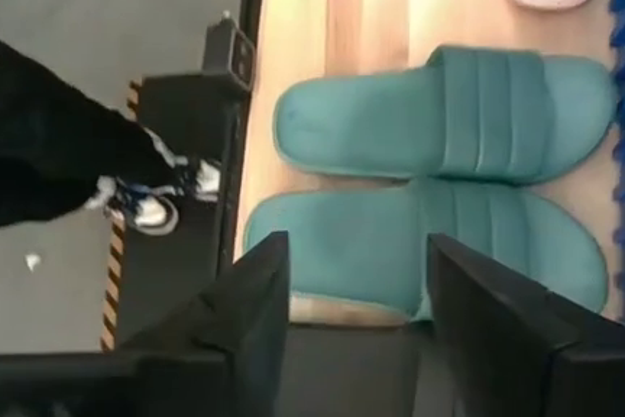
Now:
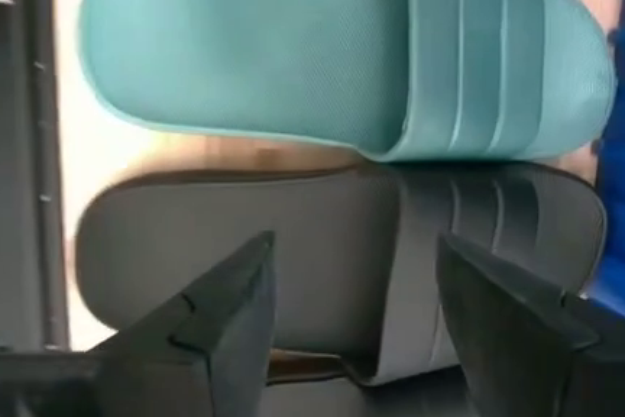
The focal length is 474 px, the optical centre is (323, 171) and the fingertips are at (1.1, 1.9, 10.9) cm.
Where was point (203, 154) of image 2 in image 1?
[309, 310]
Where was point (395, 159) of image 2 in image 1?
[423, 319]
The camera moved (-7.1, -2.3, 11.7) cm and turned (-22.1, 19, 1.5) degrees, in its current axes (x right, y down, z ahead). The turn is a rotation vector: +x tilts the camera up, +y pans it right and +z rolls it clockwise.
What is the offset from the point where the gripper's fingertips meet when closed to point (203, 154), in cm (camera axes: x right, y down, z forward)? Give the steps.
Match in image 1: (309, 310)
Lens distortion: small
With the camera's turn undone = (309, 310) rotated by (22.1, -19, -1.5) degrees = (147, 127)
Disparity in x = 147 − 203 = -56 px
Pixels from centre = 147 − 323 = -176 px
Depth = (focal length × move right − pixels from centre × move ahead) / disparity = (474 × (-7.1) − (-176) × 11.7) / (-56) = (-3365.4 − (-2059.2)) / (-56) = -1306.2 / (-56) = 23.3 cm
Right of the camera = (x − centre x) × depth / focal length = (203 − 323) × 23.3 / 474 = -5.9 cm
Down from the camera = (y − centre y) × depth / focal length = (154 − 171) × 23.3 / 474 = -0.8 cm
Offset = (right, down, depth) − fingertips = (-5.9, -0.8, 23.3) − (1.1, 1.9, 10.9) = (-7.0, -2.7, 12.4) cm
Between the fingers? no
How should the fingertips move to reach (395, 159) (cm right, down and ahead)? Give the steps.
Match in image 1: (423, 319)
Lens distortion: small
With the camera's turn undone = (423, 319) rotated by (22.1, -19, -1.5) degrees = (263, 129)
Disparity in x = 263 − 395 = -132 px
Pixels from centre = 263 − 323 = -60 px
Depth = (focal length × move right − pixels from centre × move ahead) / disparity = (474 × (-7.1) − (-60) × 11.7) / (-132) = (-3365.4 − (-702)) / (-132) = -2663.4 / (-132) = 20.2 cm
Right of the camera = (x − centre x) × depth / focal length = (395 − 323) × 20.2 / 474 = 3.1 cm
Down from the camera = (y − centre y) × depth / focal length = (159 − 171) × 20.2 / 474 = -0.5 cm
Offset = (right, down, depth) − fingertips = (3.1, -0.5, 20.2) − (1.1, 1.9, 10.9) = (2.0, -2.4, 9.3) cm
Between the fingers? no
